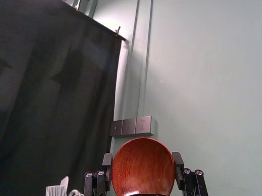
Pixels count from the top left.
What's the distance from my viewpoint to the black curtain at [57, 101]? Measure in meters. about 0.835 m
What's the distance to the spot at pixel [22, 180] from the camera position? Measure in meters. about 0.680 m
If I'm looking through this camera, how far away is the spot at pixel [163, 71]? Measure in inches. about 36.6 in
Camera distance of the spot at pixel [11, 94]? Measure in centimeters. about 71.8 cm
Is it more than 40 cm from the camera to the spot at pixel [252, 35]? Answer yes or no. yes
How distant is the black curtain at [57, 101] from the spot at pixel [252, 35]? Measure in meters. about 0.926 m
